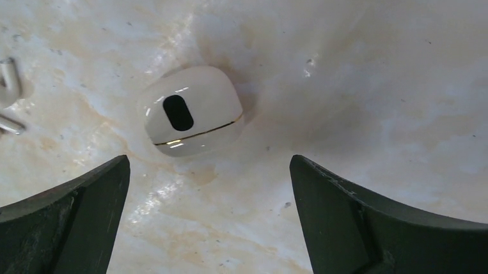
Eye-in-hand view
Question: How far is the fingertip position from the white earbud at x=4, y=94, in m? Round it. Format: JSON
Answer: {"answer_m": 0.13}

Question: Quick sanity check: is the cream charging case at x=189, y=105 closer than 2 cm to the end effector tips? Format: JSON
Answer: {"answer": false}

